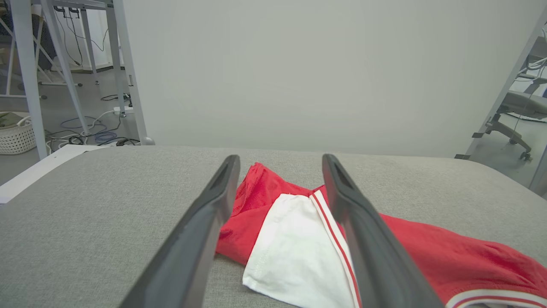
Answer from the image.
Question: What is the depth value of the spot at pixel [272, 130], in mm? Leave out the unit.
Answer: 707

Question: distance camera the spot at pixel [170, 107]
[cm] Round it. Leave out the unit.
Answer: 67

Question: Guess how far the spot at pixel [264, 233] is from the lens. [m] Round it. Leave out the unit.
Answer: 0.24

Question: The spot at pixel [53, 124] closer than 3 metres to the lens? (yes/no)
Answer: Yes.

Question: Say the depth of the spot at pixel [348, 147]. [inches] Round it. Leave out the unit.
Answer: 29

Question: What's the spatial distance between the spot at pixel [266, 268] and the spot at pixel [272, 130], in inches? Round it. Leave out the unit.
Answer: 21

